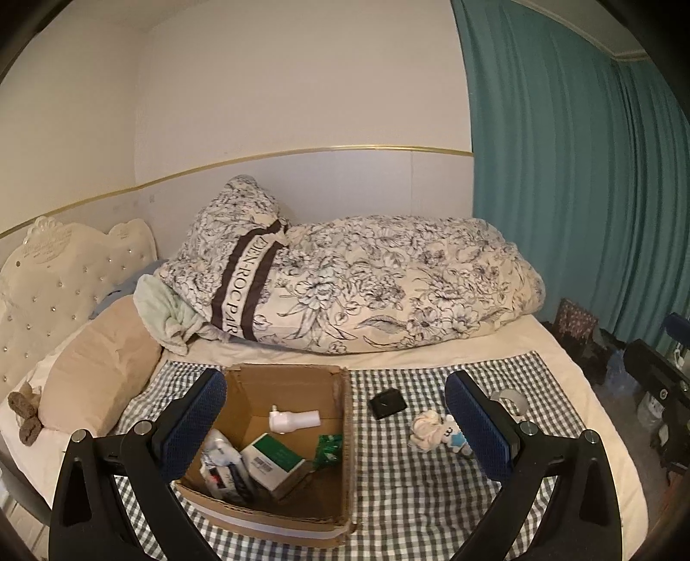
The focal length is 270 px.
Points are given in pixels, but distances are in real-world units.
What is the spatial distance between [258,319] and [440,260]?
60.6 centimetres

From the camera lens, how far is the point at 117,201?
46.55 inches

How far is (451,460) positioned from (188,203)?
5.588 feet

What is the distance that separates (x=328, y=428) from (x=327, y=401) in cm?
6.0

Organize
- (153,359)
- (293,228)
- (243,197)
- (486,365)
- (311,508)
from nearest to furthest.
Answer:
1. (311,508)
2. (486,365)
3. (153,359)
4. (243,197)
5. (293,228)

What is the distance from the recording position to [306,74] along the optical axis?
39.59 inches

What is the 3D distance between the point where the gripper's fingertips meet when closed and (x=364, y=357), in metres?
0.578

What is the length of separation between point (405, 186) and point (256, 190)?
2.351 ft

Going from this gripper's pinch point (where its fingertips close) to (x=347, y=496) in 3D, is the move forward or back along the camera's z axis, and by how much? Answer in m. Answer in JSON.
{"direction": "forward", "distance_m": 0.109}

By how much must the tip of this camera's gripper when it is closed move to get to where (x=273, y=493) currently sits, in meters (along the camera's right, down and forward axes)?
(-0.087, 0.246, 0.166)

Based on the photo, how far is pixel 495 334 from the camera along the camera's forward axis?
2.293 feet

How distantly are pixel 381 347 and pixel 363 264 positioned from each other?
0.804ft

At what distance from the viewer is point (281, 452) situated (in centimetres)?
35.6

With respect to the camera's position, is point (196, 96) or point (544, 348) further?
point (196, 96)

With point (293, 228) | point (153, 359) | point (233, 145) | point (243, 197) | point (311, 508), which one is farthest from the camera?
point (233, 145)

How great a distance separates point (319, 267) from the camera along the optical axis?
0.742 m

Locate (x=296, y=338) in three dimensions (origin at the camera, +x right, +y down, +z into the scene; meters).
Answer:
(-0.096, 0.107, 0.666)

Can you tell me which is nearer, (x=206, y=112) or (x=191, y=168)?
(x=206, y=112)

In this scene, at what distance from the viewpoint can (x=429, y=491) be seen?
33.4 cm

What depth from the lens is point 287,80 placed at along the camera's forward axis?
3.377 feet

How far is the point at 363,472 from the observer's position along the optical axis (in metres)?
0.389

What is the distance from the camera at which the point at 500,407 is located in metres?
0.075

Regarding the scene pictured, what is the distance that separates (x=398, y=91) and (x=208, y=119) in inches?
41.12

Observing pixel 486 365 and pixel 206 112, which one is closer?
pixel 486 365

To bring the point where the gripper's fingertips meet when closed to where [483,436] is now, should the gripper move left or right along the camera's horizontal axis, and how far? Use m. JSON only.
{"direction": "right", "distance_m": 0.052}

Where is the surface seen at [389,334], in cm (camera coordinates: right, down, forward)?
(14.2, 9.9, 66.9)

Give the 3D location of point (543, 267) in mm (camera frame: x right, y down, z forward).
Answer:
(1358, -186, 1326)
